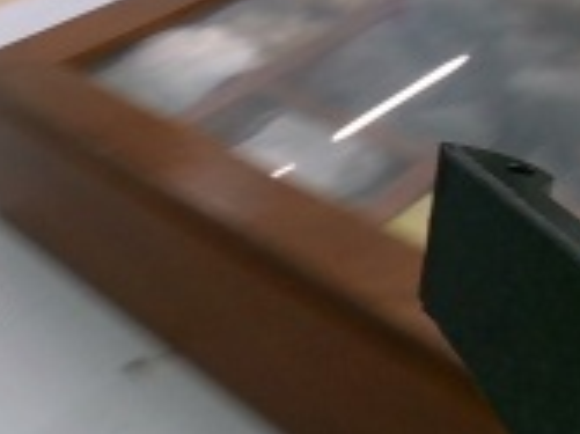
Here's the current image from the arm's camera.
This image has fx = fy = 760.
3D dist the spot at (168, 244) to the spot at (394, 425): 0.07 m
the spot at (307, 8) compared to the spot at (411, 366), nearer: the spot at (411, 366)
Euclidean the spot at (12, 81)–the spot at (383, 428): 0.15 m
